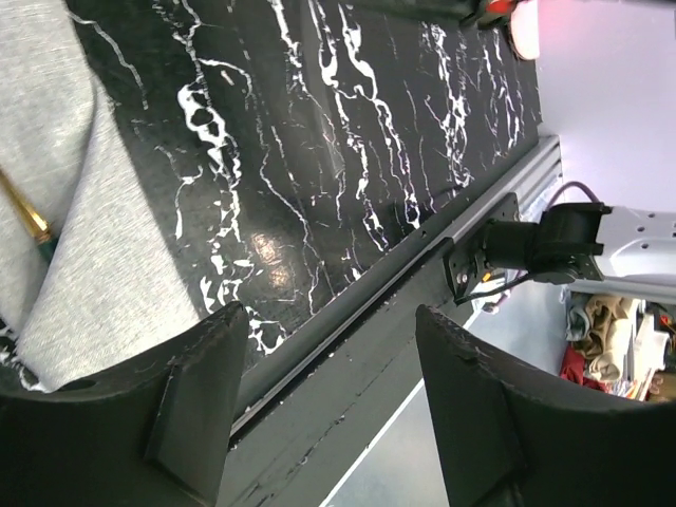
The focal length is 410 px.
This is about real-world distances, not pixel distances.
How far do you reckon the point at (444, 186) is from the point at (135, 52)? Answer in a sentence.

My estimate is 13.7 inches.

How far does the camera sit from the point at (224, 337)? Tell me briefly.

Roughly 4.4 inches from the viewpoint.

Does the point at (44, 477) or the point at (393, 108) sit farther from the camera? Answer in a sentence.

That would be the point at (393, 108).

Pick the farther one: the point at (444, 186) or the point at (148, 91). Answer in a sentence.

My answer is the point at (444, 186).

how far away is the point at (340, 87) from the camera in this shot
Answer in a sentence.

It's about 14.1 inches away.

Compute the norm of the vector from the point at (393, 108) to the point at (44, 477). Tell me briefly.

Straight line: 16.3 inches.

